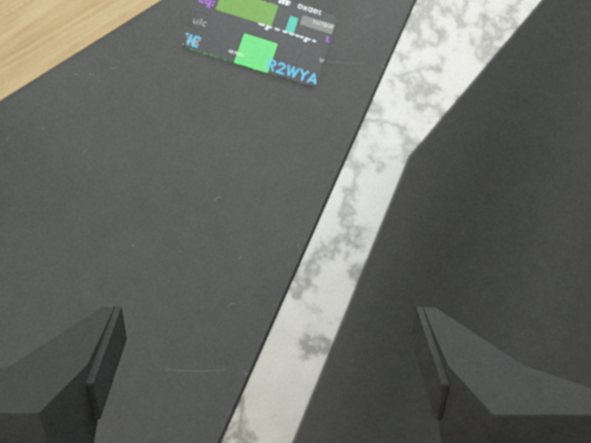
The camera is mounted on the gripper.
- camera range to the card at (260, 32): 0.356 m
- estimated depth of the point at (562, 183): 0.410 m
- true distance the card at (260, 32) to the point at (239, 164): 0.089 m
